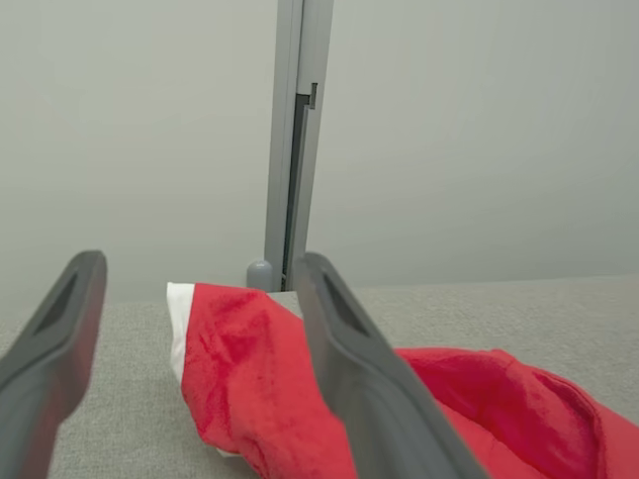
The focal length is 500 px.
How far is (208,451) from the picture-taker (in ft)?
0.871

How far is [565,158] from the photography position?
0.801 meters

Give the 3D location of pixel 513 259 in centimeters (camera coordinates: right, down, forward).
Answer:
(30.3, 3.2, 86.4)

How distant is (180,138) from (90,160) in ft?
0.410

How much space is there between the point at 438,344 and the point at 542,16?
51.8 centimetres

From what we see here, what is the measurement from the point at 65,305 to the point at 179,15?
22.75 inches

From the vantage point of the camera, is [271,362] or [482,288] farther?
[482,288]

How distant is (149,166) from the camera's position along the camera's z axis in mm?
638

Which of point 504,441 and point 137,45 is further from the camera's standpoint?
point 137,45

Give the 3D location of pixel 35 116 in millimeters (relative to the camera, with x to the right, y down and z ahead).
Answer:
(-360, -159, 568)

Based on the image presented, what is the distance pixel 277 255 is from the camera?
756 millimetres

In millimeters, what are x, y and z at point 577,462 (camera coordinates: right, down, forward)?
(108, 95, 232)

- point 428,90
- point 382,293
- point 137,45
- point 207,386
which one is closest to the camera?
point 207,386

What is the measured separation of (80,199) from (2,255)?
148 mm

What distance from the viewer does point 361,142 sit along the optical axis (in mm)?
709

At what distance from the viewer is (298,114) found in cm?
68.1

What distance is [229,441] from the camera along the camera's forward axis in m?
0.234

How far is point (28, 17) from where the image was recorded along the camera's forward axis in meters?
0.521

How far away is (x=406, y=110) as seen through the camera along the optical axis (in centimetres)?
70.4

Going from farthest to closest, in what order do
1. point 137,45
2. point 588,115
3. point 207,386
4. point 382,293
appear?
1. point 588,115
2. point 137,45
3. point 382,293
4. point 207,386

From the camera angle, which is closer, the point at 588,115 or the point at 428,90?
the point at 428,90

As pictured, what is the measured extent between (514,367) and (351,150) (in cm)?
49.2

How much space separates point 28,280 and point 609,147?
0.883m
